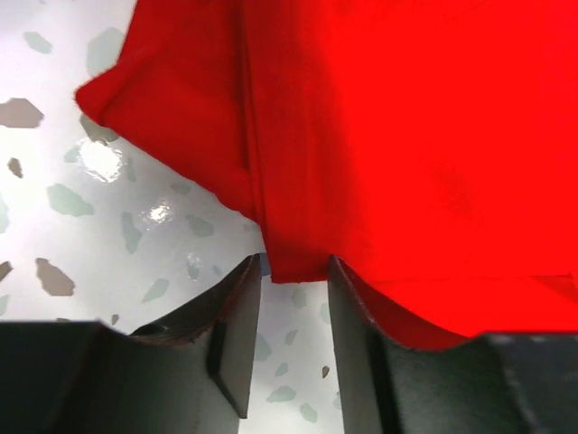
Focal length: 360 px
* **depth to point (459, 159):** 17.1 centimeters.
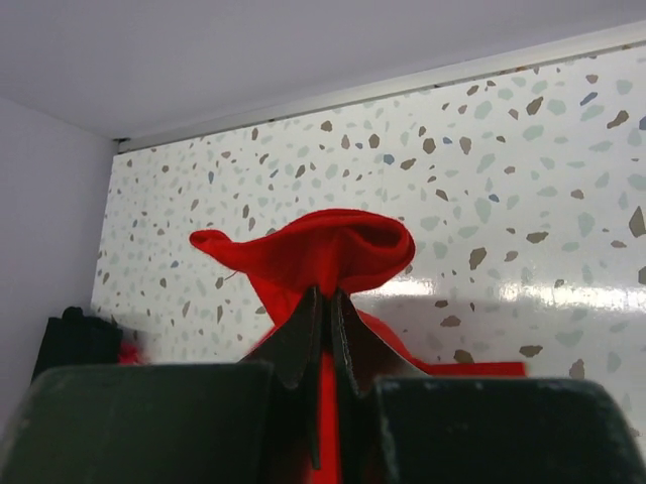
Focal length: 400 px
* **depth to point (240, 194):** 59.1 centimeters.
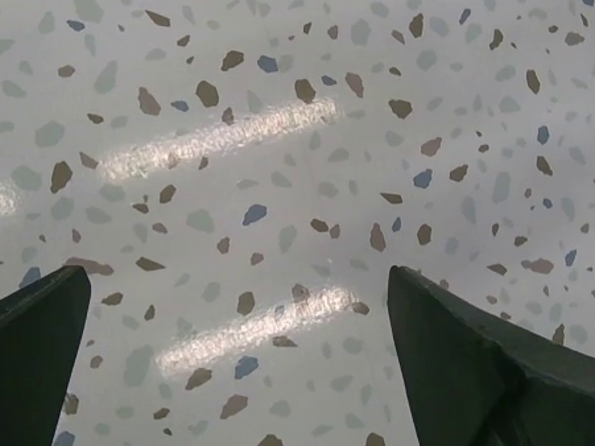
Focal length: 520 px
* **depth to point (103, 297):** 32.2 centimeters.
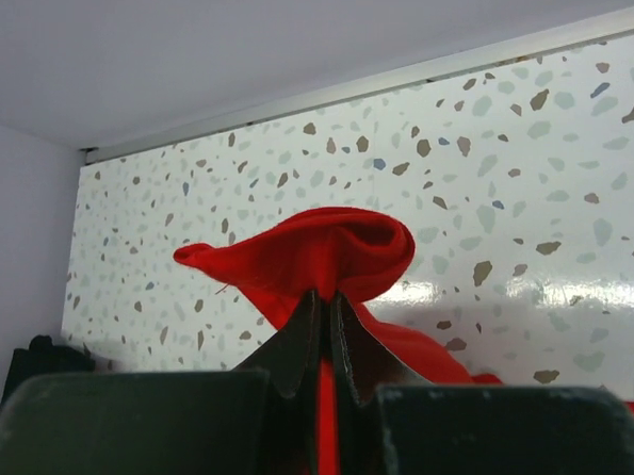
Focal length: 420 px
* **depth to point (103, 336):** 66.6 centimeters.
